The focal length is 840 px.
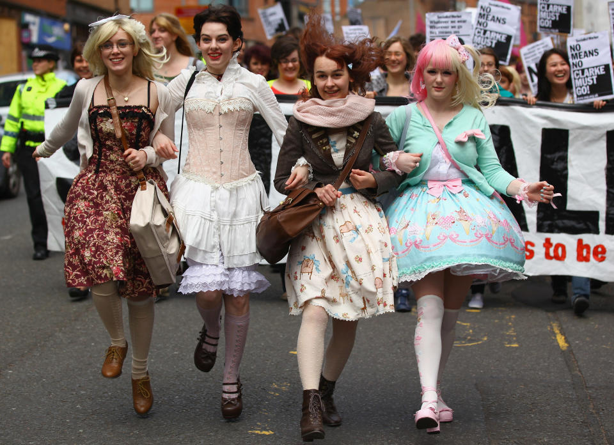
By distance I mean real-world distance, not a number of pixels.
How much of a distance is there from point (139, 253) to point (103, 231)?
24 cm

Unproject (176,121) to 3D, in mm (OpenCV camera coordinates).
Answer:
(-1154, -894, 7406)

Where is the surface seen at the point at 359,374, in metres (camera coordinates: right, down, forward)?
(0.32, 0.93, 5.11)

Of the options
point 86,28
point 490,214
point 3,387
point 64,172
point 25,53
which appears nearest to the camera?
point 490,214

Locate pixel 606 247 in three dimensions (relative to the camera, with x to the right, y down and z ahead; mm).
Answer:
(2394, 202, 6723)

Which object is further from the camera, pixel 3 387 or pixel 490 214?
pixel 3 387

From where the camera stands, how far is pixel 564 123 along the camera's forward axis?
6.88 metres

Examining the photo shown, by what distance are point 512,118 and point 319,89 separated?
11.1 feet

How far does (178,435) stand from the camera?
4121 mm

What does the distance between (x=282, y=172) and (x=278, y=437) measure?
129cm

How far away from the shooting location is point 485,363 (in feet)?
17.4

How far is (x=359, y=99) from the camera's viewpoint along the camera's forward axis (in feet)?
13.2

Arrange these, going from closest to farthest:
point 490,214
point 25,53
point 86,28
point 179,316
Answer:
point 490,214, point 179,316, point 25,53, point 86,28

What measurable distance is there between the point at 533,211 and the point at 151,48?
3.78 metres

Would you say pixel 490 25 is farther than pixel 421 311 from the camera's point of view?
Yes

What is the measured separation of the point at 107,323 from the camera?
430cm

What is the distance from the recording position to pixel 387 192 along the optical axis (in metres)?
4.35

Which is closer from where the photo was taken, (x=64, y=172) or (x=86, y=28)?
(x=64, y=172)

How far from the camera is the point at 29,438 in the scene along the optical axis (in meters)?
4.08

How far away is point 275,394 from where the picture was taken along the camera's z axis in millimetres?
4738

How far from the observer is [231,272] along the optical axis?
14.2ft

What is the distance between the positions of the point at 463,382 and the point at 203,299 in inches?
65.9

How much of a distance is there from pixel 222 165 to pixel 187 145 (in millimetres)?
3113
